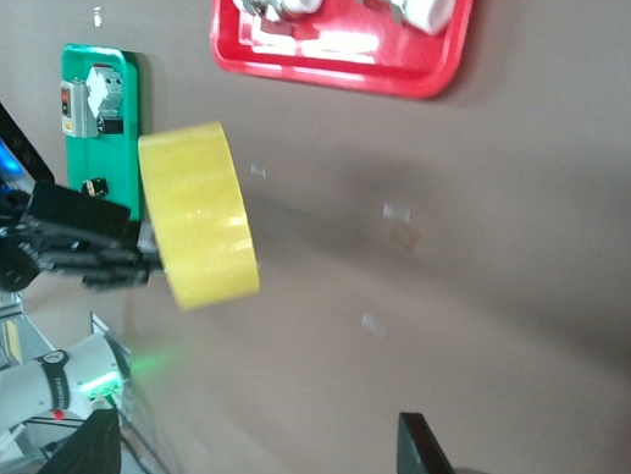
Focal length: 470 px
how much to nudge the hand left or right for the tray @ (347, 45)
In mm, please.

right by 66

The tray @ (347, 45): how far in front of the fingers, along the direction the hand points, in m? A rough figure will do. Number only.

0.33

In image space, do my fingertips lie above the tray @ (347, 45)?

no

